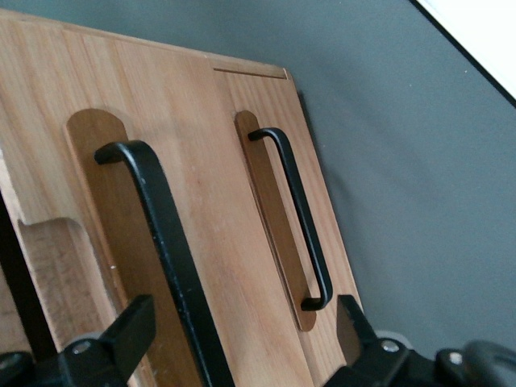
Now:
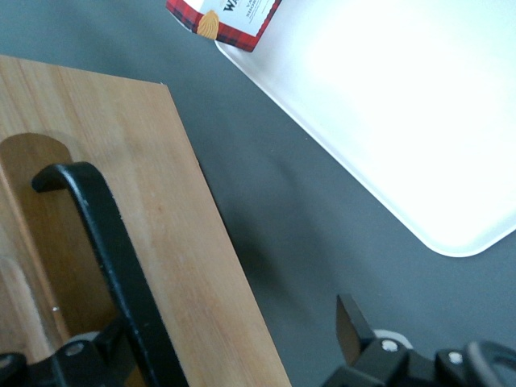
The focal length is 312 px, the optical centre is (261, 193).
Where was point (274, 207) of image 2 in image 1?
[399, 156]
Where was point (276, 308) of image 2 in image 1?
[375, 271]
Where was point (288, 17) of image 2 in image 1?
out of view
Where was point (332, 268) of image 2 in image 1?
[464, 234]
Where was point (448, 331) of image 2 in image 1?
out of view
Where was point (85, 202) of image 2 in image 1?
moved
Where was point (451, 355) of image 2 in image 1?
on the gripper
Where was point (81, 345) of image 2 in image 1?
on the gripper
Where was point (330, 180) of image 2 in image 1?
[491, 127]
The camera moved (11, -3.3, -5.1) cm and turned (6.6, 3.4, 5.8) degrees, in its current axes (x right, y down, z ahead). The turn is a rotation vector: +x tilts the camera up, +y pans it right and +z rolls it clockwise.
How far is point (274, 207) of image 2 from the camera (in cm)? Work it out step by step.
Same point in image 1: (399, 156)
Lens distortion: small
Without the rotation = (399, 156) rotated by (-6.6, -3.4, -5.8) degrees = (374, 180)
Disparity in x = 374 - 274 = 100 px
Pixels from centre = 374 - 261 = 113 px
Depth = (focal length × move right - pixels from centre × move ahead) / disparity = (312 × 11 - 113 × (-5.1)) / 100 = (3432 - (-576.3)) / 100 = 4008.3 / 100 = 40.1 cm
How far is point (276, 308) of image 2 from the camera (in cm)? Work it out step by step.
Same point in image 1: (375, 271)
Lens distortion: small
Without the rotation = (375, 271) rotated by (-6.6, -3.4, -5.8) degrees = (367, 297)
Disparity in x = 367 - 276 = 91 px
Pixels from centre = 367 - 261 = 106 px
Depth = (focal length × move right - pixels from centre × move ahead) / disparity = (312 × 11 - 106 × (-5.1)) / 91 = (3432 - (-540.6)) / 91 = 3972.6 / 91 = 43.7 cm
